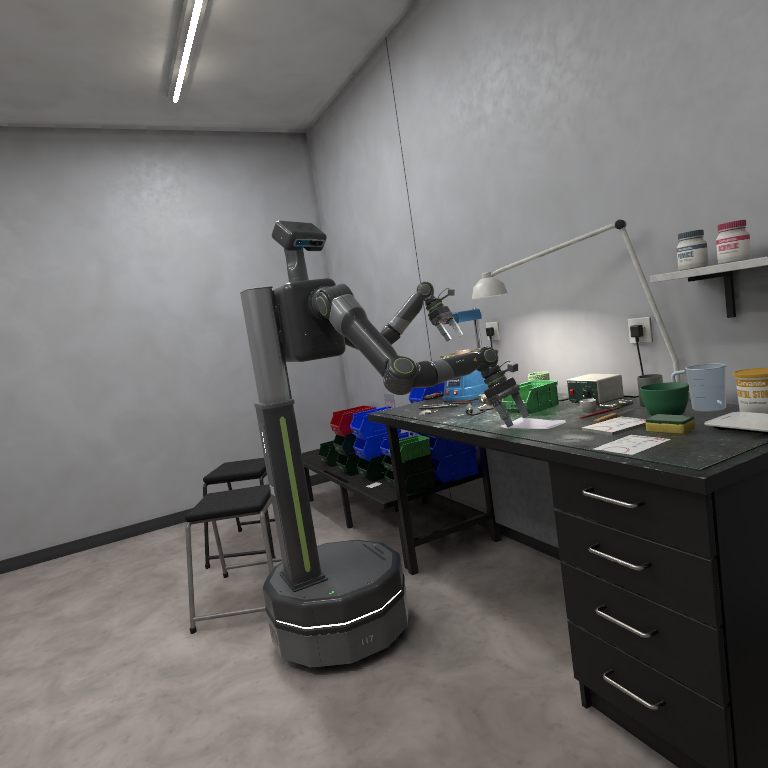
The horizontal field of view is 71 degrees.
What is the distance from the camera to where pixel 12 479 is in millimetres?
3239

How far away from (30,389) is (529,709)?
3.215 m

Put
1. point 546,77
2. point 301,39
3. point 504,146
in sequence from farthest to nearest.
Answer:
point 301,39 → point 504,146 → point 546,77

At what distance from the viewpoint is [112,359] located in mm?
3459

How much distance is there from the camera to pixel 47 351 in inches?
129.86

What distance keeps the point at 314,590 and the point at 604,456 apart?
111.5cm

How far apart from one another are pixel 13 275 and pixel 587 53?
10.637 ft

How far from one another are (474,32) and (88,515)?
11.245 feet

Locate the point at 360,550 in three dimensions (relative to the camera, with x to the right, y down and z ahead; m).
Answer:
(-0.093, 0.660, 2.137)

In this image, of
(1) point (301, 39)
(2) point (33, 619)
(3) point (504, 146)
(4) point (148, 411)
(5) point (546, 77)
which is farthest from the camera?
(4) point (148, 411)

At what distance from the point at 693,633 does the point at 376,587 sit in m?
0.994

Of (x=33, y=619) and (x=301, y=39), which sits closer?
(x=33, y=619)

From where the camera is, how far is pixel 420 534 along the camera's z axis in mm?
2864

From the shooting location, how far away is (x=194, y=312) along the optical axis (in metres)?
3.674

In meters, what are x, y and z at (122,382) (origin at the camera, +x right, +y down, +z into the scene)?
(-1.692, -0.010, 3.490)

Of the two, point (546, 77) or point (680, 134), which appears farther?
point (546, 77)

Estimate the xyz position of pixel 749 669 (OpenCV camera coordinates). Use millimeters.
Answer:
(755, 590, 1114)

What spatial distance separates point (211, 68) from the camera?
286.8 cm

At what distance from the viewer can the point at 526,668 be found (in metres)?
1.692

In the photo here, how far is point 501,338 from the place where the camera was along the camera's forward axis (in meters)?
2.442

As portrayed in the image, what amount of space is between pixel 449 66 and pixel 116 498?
315.6cm

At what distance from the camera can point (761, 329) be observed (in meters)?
1.467

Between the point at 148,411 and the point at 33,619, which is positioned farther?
the point at 148,411
